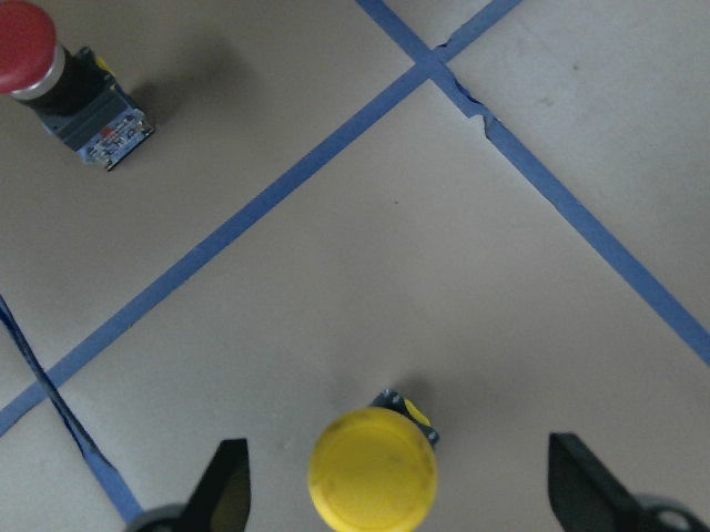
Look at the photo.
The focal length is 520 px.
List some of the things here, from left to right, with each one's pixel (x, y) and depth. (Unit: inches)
red push button: [28, 37]; 7.7 in
yellow push button: [373, 469]; 6.6 in

